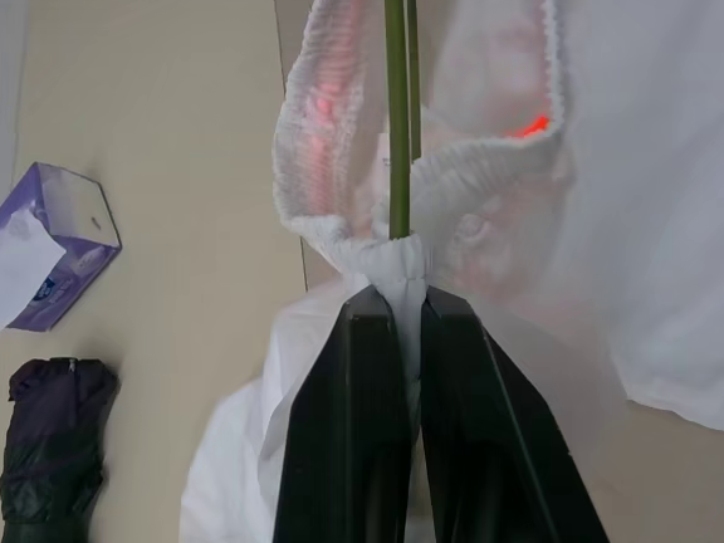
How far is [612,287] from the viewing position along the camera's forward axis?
213mm

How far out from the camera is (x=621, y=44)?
230 millimetres

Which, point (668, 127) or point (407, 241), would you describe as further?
point (668, 127)

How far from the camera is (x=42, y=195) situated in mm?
390

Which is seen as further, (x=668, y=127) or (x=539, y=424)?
(x=668, y=127)

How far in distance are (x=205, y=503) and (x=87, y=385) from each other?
0.141 m

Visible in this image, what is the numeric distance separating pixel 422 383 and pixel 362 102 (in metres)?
0.086

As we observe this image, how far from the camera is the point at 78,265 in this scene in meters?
0.395

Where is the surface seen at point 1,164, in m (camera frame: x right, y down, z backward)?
(-0.407, -0.122, -0.542)

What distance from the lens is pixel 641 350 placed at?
0.199 m

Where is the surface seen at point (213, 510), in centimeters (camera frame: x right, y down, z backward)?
(-8.5, 13.6, -27.5)

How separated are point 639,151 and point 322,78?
6.19 inches

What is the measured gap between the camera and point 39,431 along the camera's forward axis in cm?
33.2

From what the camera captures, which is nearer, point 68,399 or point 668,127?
point 668,127

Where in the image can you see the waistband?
[389, 255]

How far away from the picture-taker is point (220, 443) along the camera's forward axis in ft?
0.936

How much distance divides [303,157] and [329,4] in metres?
0.040

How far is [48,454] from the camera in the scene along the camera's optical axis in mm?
331
